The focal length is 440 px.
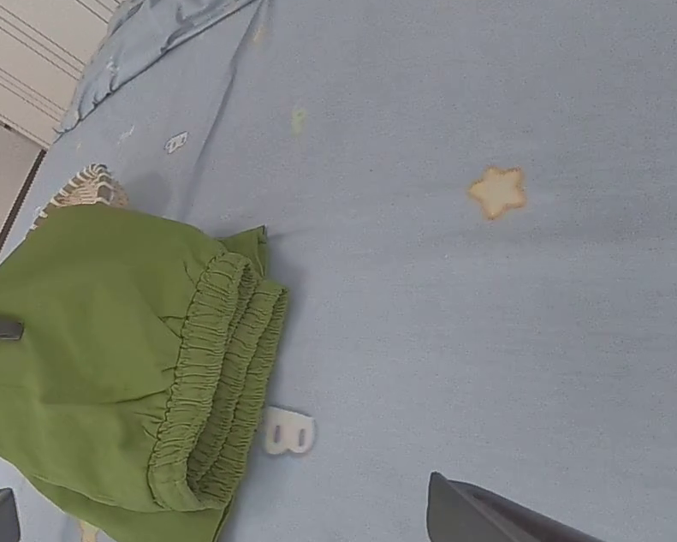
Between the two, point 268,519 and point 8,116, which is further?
point 8,116

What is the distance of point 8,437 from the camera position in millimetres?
271

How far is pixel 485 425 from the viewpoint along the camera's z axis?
22.0 cm

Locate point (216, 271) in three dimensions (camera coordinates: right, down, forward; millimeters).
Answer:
(-87, 1, 314)

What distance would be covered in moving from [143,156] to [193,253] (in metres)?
0.38

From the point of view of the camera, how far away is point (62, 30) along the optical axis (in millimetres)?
1342

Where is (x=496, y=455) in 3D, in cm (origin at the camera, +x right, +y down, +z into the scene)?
(8.0, 8.7, 21.0)

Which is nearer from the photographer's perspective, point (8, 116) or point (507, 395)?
point (507, 395)

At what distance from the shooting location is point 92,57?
41.88 inches

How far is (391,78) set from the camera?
0.37m

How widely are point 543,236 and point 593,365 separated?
75 millimetres

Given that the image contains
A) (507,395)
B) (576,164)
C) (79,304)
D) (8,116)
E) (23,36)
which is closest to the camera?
(507,395)

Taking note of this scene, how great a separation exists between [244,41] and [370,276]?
0.47m

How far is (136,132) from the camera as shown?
2.255ft

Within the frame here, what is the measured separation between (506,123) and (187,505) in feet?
1.04

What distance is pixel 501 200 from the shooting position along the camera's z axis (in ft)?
0.89

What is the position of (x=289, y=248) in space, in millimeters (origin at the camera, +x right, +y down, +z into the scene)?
(-38, -18, 352)

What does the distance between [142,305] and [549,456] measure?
0.27 m

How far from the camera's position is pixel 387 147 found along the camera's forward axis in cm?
34.1

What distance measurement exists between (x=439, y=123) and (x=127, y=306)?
0.27 metres

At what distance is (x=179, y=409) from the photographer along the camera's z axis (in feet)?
0.88

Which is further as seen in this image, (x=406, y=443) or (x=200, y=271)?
(x=200, y=271)

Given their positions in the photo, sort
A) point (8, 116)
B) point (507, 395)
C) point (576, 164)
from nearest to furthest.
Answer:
1. point (507, 395)
2. point (576, 164)
3. point (8, 116)
